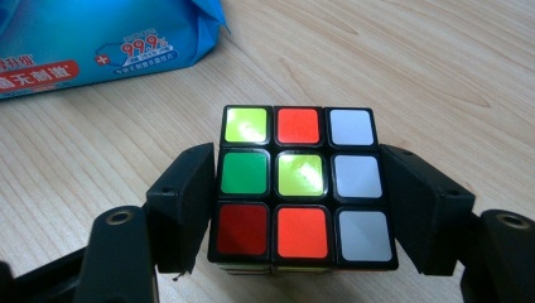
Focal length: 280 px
Query: Before the grasp: does the colour cube at pixel (302, 216) fit within a 0.9 inches grip aperture?
Result: no
